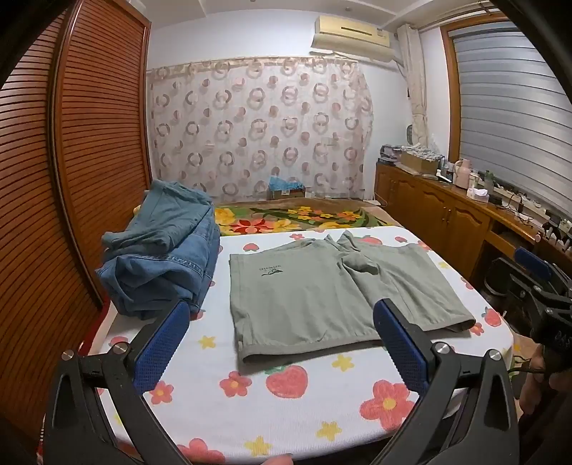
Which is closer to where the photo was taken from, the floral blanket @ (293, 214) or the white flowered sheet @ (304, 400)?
the white flowered sheet
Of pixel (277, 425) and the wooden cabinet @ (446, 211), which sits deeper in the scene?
the wooden cabinet @ (446, 211)
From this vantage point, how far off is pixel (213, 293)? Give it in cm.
33.6 centimetres
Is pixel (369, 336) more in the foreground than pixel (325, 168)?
yes
